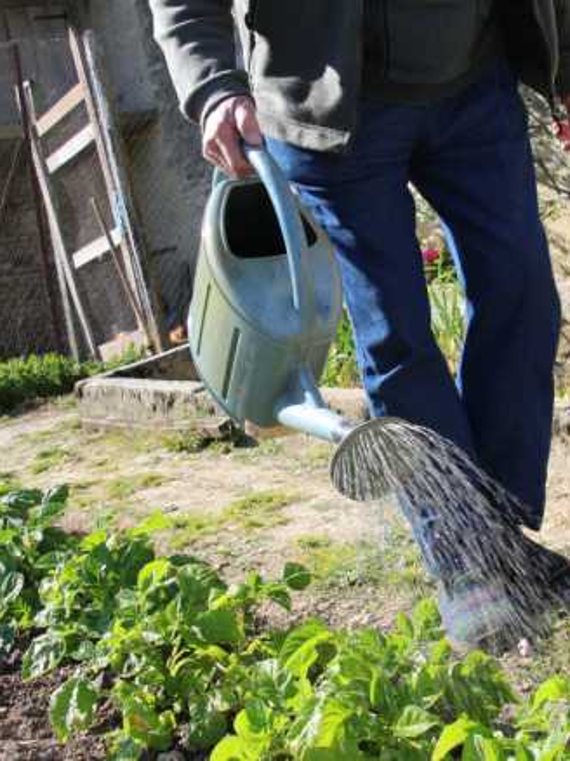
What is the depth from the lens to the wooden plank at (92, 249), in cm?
858.6
